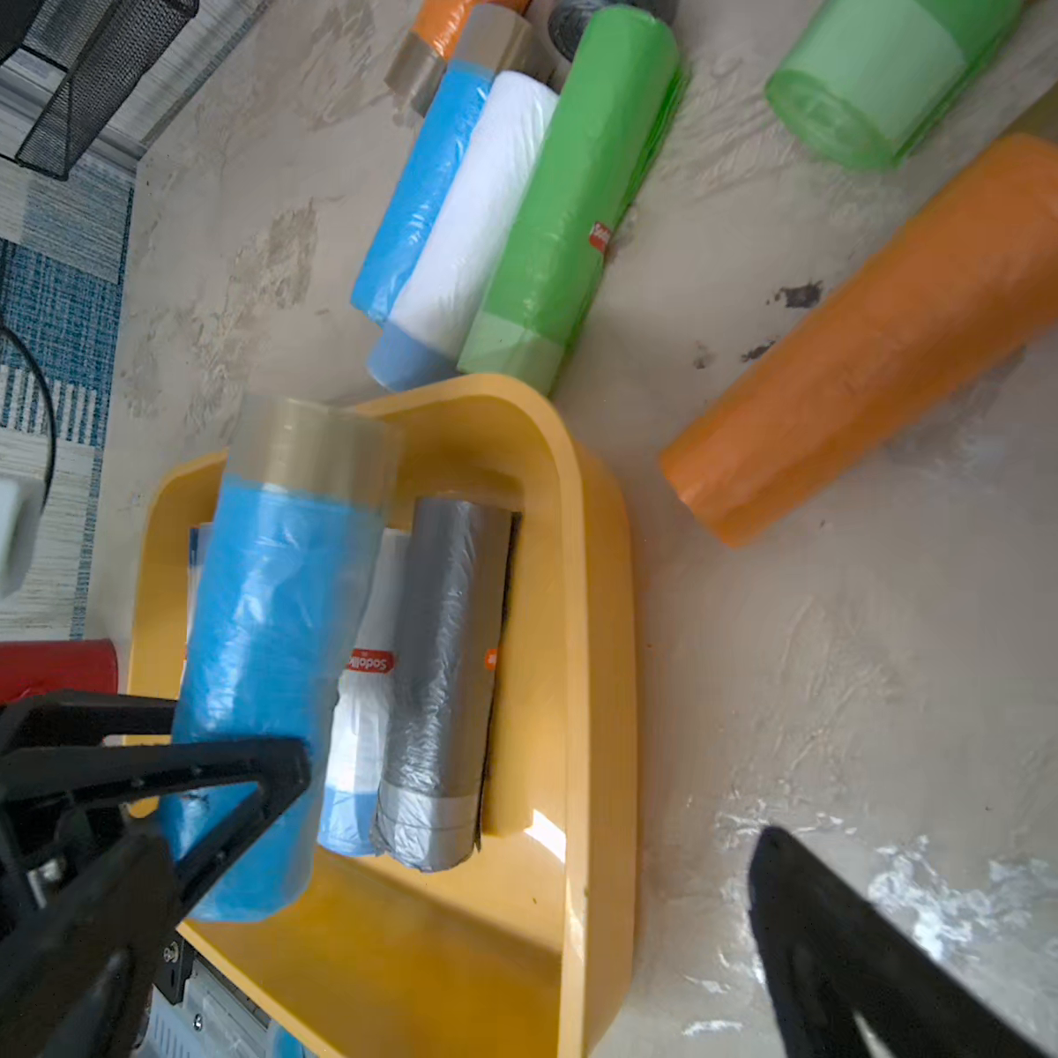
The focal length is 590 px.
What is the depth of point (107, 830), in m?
0.164
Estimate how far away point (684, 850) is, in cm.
22.3
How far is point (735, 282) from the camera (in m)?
0.235
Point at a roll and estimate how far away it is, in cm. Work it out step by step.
Location: (272, 622)
Opposite edges: (188, 646), (339, 678)
Apparent span = sqrt((339 - 188)**2 + (678 - 646)**2) = 154 px
Actual span ~ 4.8 cm
Distance from the camera = focal length * actual span / apparent span = 590 * 4.8 / 154 = 18.4 cm
